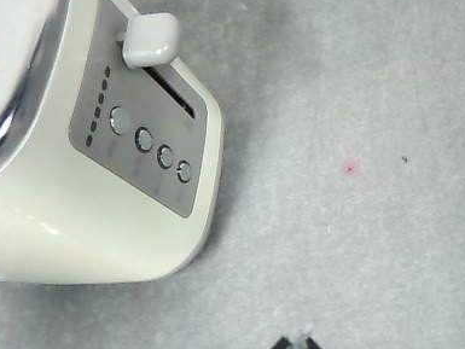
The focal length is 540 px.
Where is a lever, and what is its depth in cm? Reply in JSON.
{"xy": [151, 40], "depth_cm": 26.5}
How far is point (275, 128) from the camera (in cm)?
39.2
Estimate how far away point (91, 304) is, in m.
0.398
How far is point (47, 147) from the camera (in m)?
0.237
